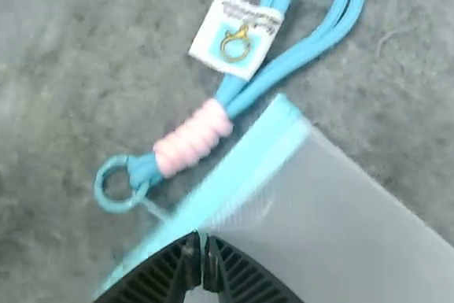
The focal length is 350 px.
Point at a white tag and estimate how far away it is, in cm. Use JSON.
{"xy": [233, 41], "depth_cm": 14.2}
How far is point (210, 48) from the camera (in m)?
0.142
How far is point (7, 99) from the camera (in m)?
0.137
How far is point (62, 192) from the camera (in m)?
0.140
